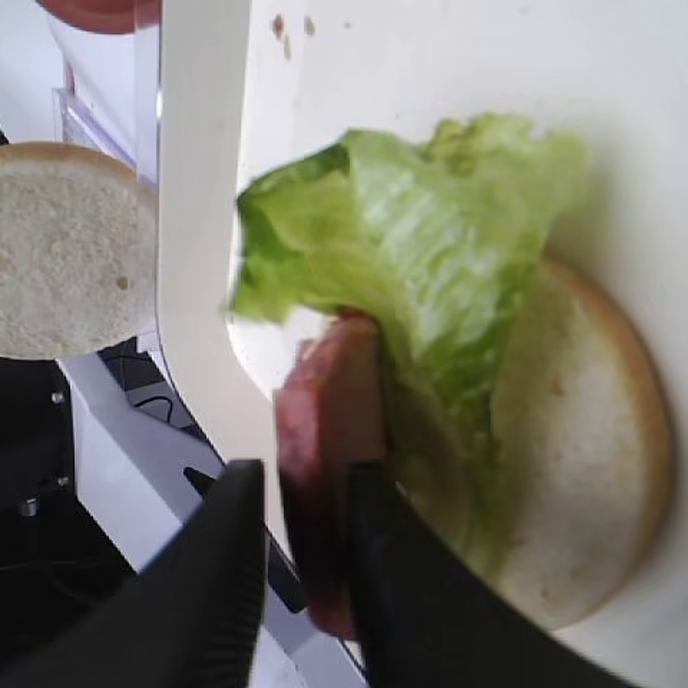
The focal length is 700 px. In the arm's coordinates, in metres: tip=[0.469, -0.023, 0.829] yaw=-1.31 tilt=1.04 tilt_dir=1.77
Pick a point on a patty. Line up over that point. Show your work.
Patty: at (326, 416)
Going straight down, the gripper lands at: (306, 516)
Offset right in the image ≈ 0.004 m
Offset up in the image ≈ 0.021 m
Image right, in the arm's axes = (cos(yaw), sin(yaw)) = (cos(-1.31), sin(-1.31)) = (0.258, -0.966)
Image up, in the arm's axes = (-sin(yaw), cos(yaw)) = (0.966, 0.258)
Move = offset right · image right + offset up · image up = 0.004 · (0.258, -0.966) + 0.021 · (0.966, 0.258) = (0.021, 0.002) m
Target = tip + move = (0.469, -0.023) + (0.021, 0.002) = (0.490, -0.021) m
Distance to move = √(0.021² + 0.002²) = 0.021 m
Lined up to begin with (within 0.02 m)? 0.021 ≥ 0.02, so no
